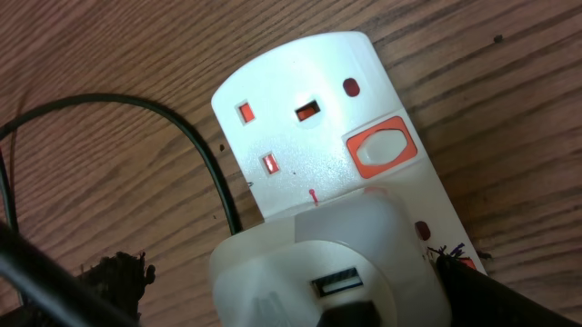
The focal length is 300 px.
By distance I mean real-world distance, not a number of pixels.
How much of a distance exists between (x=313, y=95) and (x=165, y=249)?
0.414ft

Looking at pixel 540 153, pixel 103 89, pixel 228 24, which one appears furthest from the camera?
pixel 103 89

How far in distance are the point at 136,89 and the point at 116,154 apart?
4.1 cm

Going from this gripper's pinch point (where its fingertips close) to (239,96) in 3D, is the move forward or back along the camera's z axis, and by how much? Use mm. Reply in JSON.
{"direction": "forward", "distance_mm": 21}

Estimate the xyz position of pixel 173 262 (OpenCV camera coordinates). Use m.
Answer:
(-0.066, 0.058, 0.169)

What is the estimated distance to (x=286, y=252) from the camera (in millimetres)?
79

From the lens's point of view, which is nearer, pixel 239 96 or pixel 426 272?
pixel 426 272

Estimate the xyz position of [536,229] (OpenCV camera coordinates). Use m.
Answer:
(0.093, 0.025, 0.110)

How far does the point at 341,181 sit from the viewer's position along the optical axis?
105 millimetres

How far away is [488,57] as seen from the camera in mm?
109

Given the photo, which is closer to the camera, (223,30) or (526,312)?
(526,312)

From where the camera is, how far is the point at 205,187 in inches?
6.12

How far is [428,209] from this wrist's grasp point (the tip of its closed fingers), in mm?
52

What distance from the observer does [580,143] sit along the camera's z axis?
0.103m

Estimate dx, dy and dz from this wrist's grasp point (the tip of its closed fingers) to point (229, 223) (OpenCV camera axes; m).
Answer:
(-0.029, -0.004, 0.054)

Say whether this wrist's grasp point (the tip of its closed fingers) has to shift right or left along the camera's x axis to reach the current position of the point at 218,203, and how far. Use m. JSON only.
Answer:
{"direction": "left", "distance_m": 0.036}

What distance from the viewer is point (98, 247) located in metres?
0.187

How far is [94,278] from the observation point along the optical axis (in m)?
0.073

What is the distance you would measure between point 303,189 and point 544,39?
0.100 metres

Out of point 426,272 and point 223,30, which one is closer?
point 426,272

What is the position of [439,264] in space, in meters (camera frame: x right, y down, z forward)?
(0.047, 0.032, 0.090)

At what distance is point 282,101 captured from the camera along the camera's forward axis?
0.361ft

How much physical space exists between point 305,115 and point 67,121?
6.43 inches

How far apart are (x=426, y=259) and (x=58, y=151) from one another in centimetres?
21.9

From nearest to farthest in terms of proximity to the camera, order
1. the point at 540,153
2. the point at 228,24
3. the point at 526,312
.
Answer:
the point at 526,312, the point at 540,153, the point at 228,24

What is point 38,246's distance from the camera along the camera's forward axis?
20.6 centimetres

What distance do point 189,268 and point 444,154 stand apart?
0.465ft
